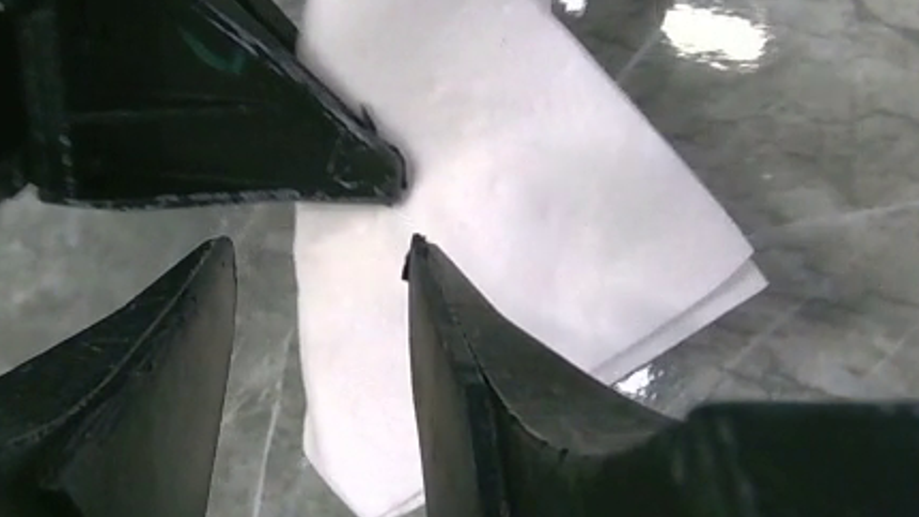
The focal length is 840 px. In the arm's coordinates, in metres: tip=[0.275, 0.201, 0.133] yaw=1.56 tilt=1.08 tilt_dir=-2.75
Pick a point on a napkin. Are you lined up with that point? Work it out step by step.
Napkin: pixel (548, 184)
Where the gripper would land if lowered vertically: (480, 246)
Offset right in the image ~ 0.017 m
Offset up in the image ~ 0.014 m
Image right, in the arm's axes = (cos(yaw), sin(yaw)) = (cos(1.56), sin(1.56)) = (0.011, 1.000)
Image up, in the arm's axes = (-sin(yaw), cos(yaw)) = (-1.000, 0.011)
Move = offset right * image right + offset up * image up = 0.017 * (0.011, 1.000) + 0.014 * (-1.000, 0.011) = (-0.014, 0.017) m
New position = tip + move = (0.275, 0.201) + (-0.014, 0.017) = (0.261, 0.218) m
Distance to move = sqrt((-0.014)**2 + 0.017**2) = 0.022 m
Lined up (within 0.02 m)? 0.022 >= 0.02, so no
